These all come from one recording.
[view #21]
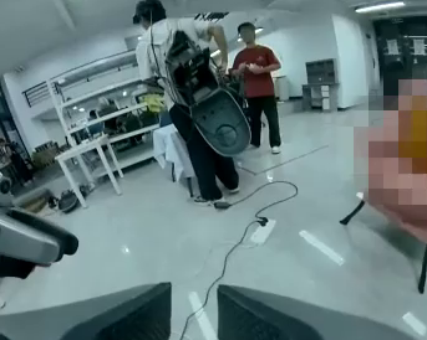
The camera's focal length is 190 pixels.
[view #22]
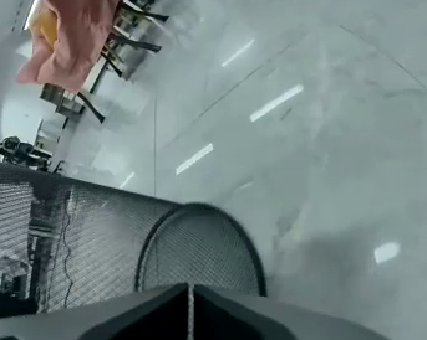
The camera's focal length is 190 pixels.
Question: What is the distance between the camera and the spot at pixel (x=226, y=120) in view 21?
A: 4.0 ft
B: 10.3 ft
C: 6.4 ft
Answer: A

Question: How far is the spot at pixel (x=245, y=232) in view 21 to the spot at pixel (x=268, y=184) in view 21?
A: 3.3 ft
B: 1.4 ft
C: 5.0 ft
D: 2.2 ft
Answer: D

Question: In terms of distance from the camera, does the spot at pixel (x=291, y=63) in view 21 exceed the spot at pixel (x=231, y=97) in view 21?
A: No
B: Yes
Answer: B

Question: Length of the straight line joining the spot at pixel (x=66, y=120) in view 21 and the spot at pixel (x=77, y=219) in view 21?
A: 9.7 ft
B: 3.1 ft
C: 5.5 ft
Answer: C

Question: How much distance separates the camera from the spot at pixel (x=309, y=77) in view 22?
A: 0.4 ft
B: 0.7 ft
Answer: B

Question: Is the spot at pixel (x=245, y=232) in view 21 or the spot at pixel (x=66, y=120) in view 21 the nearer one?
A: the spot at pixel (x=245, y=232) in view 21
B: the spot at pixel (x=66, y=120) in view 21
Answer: A

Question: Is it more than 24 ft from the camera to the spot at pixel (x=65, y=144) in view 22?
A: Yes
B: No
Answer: B

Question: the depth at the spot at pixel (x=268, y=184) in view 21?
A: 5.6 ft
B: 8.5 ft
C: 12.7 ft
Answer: A

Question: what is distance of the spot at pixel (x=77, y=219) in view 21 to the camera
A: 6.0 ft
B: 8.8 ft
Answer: A

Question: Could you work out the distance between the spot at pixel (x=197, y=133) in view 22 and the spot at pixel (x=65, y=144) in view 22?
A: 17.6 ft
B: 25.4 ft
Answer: A

